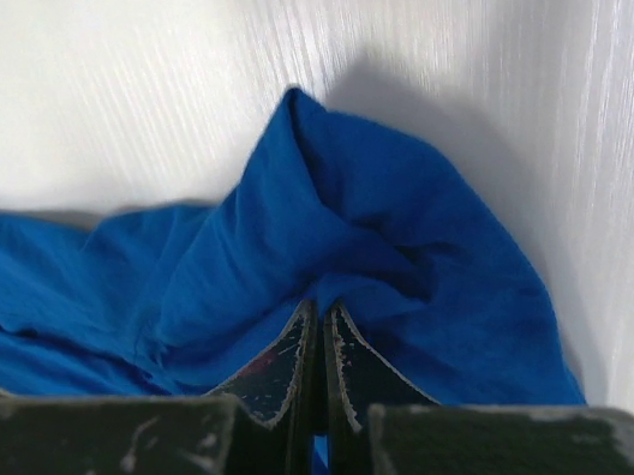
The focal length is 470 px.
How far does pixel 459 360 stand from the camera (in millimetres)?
161

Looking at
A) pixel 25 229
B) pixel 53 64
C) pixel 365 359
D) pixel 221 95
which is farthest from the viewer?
pixel 25 229

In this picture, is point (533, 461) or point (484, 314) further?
point (484, 314)

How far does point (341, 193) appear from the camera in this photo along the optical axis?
0.476 feet

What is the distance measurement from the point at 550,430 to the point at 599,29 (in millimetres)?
105

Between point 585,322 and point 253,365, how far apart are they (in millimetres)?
112

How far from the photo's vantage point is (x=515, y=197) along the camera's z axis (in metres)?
0.13

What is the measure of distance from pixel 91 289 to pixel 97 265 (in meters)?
0.02

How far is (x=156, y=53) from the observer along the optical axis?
16.7cm

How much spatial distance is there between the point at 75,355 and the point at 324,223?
0.28m

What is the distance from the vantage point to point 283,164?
0.15m

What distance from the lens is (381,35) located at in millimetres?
127

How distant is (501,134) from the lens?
4.97 inches

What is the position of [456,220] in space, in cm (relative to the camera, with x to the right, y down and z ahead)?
(4.1, -0.5, 13.7)

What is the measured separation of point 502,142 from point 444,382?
89 millimetres

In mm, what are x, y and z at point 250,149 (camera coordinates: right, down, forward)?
(-24, -32, 171)

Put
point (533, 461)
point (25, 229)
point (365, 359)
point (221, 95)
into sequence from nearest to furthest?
point (533, 461) < point (365, 359) < point (221, 95) < point (25, 229)

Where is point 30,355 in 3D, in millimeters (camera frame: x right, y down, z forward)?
(-228, 94, 377)

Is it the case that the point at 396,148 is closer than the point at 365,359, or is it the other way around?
the point at 365,359

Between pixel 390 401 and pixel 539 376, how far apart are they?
0.326 feet

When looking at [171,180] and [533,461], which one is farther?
[171,180]

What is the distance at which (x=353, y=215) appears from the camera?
0.15 meters

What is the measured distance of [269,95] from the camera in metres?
0.15
